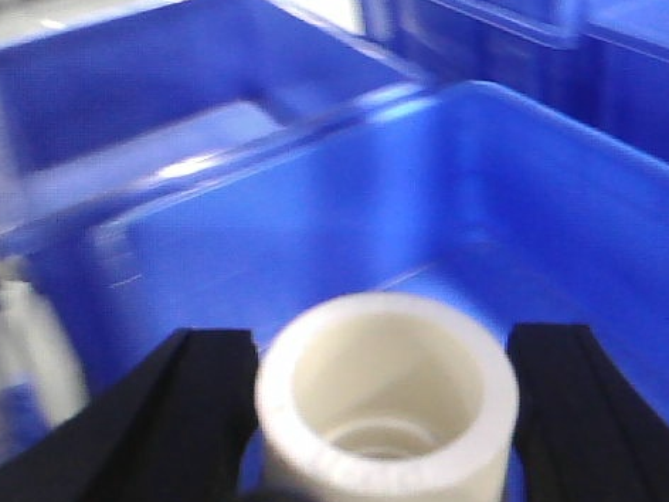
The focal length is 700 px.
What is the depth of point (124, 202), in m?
0.490
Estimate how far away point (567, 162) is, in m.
0.511
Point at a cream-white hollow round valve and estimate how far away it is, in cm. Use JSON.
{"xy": [389, 409], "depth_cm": 12.0}
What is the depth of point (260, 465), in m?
0.105
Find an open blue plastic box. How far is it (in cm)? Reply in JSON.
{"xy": [642, 246], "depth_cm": 46.8}
